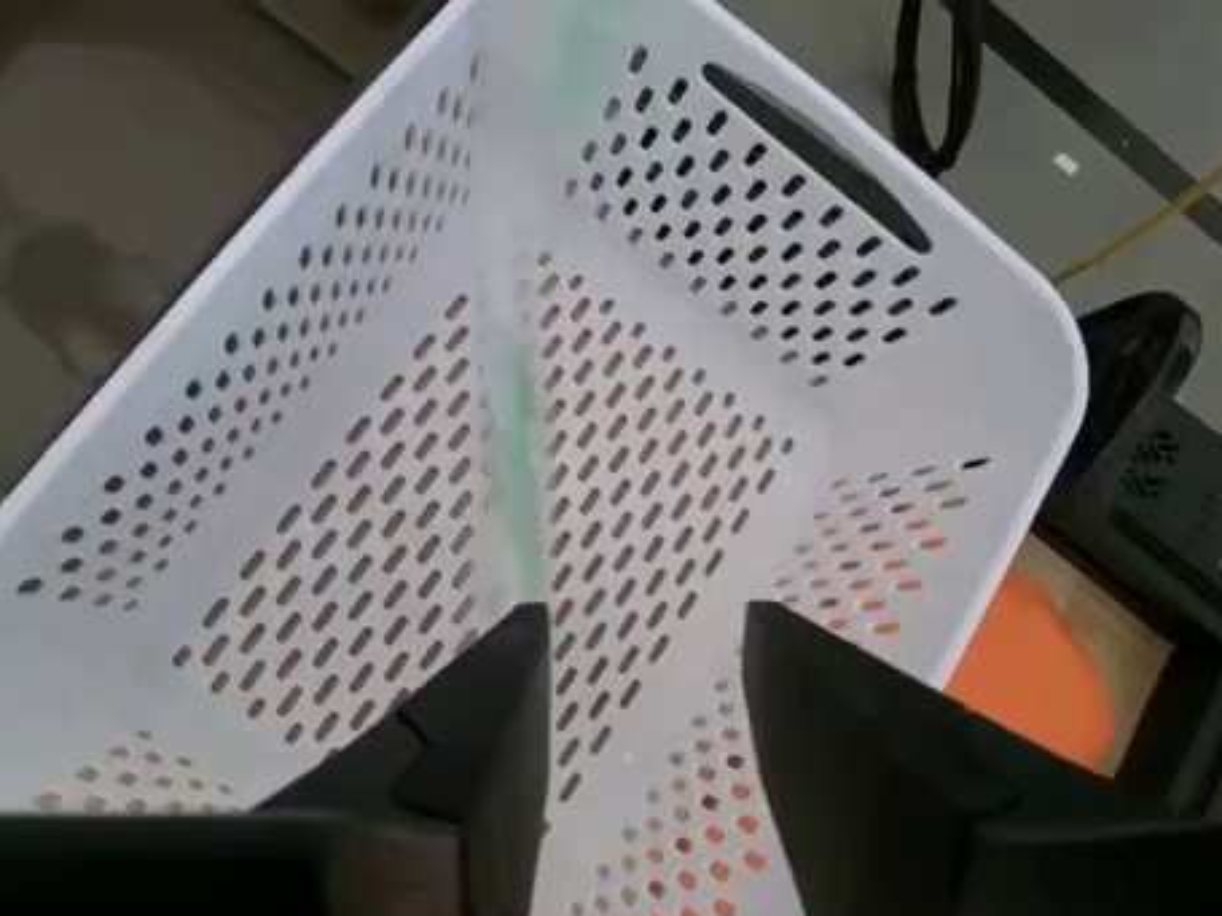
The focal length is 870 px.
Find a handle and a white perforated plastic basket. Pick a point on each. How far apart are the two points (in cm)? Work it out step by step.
Handle: at (774, 116), depth: about 18.2 cm
White perforated plastic basket: at (546, 232), depth: about 24.2 cm
Gap in the image plane: about 5.0 cm
Depth gap = 24.2 - 18.2 = 6.0 cm
Total distance = sqrt(gap in the image plane^2 + depth gap^2) = sqrt(5.0^2 + 6.0^2) = 7.8 cm
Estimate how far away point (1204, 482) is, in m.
0.634
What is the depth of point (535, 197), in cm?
23.6
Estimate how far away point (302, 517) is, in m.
0.220
